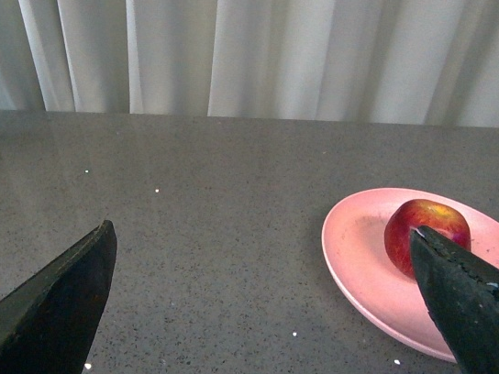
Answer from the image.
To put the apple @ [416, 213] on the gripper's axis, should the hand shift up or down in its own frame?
down

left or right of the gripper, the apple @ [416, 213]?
right

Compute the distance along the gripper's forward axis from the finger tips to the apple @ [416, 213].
20.7 centimeters

